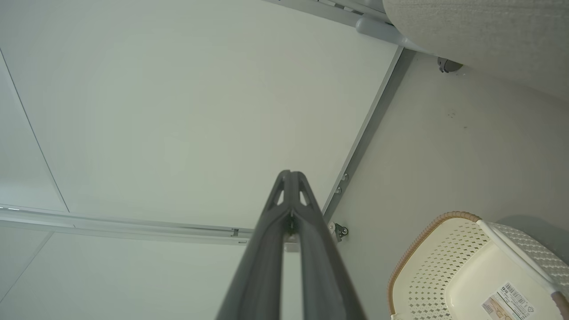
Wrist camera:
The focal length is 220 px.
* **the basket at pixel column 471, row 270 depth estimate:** 17.1 inches
